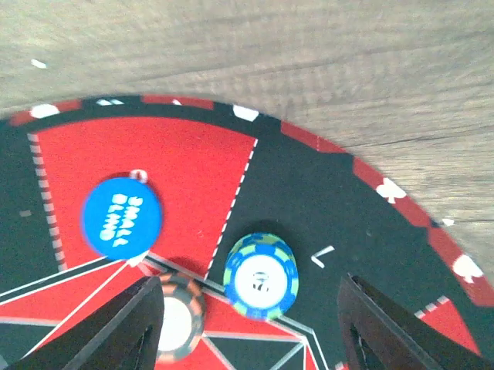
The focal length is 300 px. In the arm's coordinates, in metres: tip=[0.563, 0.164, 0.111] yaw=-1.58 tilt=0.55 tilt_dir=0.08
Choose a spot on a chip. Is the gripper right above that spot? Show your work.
Chip: pixel (261, 275)
Spot straight below the gripper: (256, 263)
Gap right in the image ≈ 0.002 m
Gap up in the image ≈ -0.007 m
Image right, in the arm's axes = (cos(yaw), sin(yaw)) = (cos(-1.58), sin(-1.58)) = (-0.009, -1.000)
Image up, in the arm's axes = (-sin(yaw), cos(yaw)) = (1.000, -0.009)
Move = gap right × image right + gap up × image up = 0.002 × (-0.009, -1.000) + (-0.007) × (1.000, -0.009) = (-0.007, -0.002) m
Goal = tip + move = (0.563, 0.164) + (-0.007, -0.002) = (0.556, 0.162) m
Length of the move = √((-0.007)² + (-0.002)²) = 0.007 m
Lined up (within 0.02 m)? 0.007 < 0.02, so yes
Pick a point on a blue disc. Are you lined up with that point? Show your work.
Blue disc: pixel (122, 216)
Spot straight below the gripper: (256, 263)
Gap right in the image ≈ -0.080 m
Gap up in the image ≈ 0.024 m
Image right, in the arm's axes = (cos(yaw), sin(yaw)) = (cos(-1.58), sin(-1.58)) = (-0.009, -1.000)
Image up, in the arm's axes = (-sin(yaw), cos(yaw)) = (1.000, -0.009)
Move = gap right × image right + gap up × image up = -0.080 × (-0.009, -1.000) + 0.024 × (1.000, -0.009) = (0.025, 0.080) m
Goal = tip + move = (0.563, 0.164) + (0.025, 0.080) = (0.588, 0.244) m
Length of the move = √(0.025² + 0.080²) = 0.084 m
Lined up (within 0.02 m)? 0.084 ≥ 0.02, so no
